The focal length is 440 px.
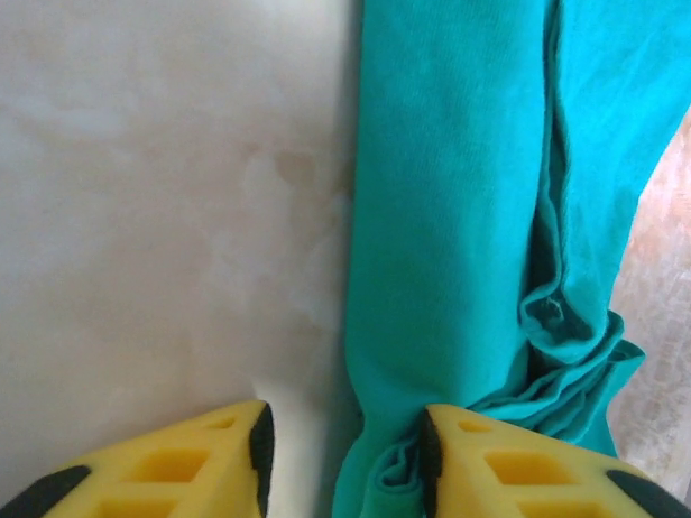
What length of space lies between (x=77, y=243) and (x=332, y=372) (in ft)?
0.21

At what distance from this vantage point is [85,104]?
0.07m

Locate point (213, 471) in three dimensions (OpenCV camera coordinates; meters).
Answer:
(-0.019, 0.031, 0.063)

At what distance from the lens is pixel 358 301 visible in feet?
0.34

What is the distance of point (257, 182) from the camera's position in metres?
0.09

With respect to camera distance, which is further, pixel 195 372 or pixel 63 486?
pixel 195 372

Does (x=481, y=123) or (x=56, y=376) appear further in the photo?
(x=481, y=123)

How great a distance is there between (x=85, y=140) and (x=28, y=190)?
0.01 metres

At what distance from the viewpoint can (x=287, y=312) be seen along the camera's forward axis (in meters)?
0.10

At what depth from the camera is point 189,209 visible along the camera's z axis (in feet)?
0.26

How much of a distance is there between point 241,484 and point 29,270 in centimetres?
4.7

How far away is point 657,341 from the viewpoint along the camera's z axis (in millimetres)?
304

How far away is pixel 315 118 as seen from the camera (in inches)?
3.60

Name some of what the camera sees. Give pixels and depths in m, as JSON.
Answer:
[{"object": "teal soft cloth t-shirt", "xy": [452, 214], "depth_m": 0.098}, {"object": "bare table", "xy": [162, 214], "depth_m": 0.075}]

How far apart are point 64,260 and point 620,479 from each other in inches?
3.47

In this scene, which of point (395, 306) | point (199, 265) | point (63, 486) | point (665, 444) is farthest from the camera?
point (665, 444)

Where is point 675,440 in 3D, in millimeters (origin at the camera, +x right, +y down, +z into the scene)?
(311, 170, 410)

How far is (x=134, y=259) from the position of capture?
7.4cm
